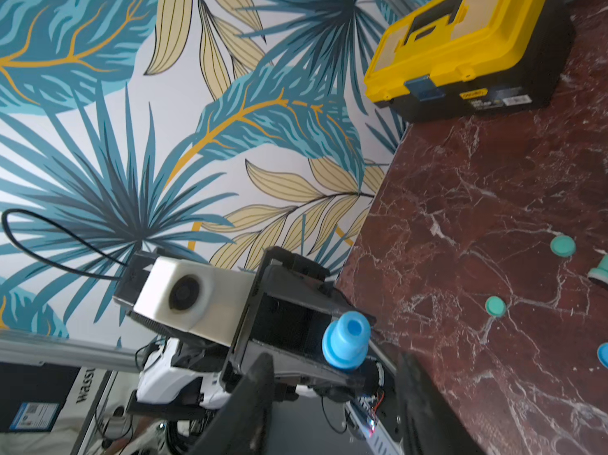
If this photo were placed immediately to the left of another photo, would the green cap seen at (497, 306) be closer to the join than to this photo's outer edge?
yes
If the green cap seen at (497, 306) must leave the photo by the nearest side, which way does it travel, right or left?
right
